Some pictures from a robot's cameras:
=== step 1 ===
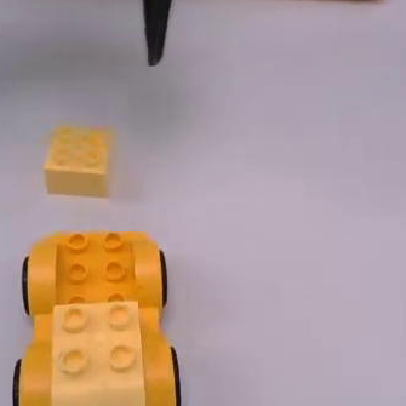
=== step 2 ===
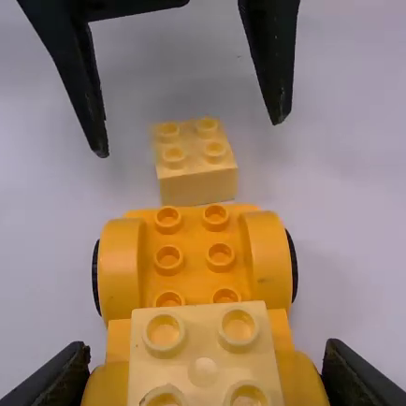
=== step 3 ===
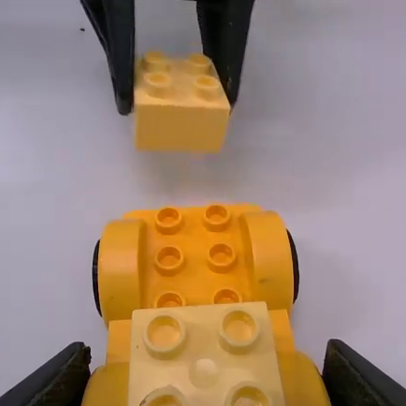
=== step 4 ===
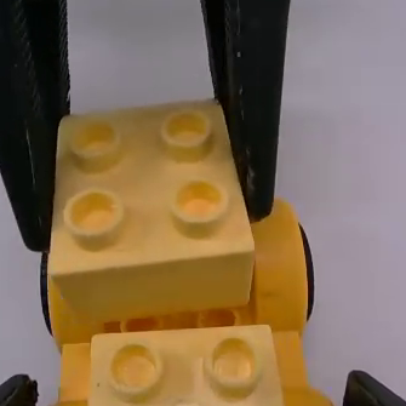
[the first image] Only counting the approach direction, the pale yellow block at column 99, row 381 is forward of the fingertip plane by 0.05 m.
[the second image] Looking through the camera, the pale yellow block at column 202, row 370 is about 0.08 m away.
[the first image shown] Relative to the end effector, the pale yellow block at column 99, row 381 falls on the left.
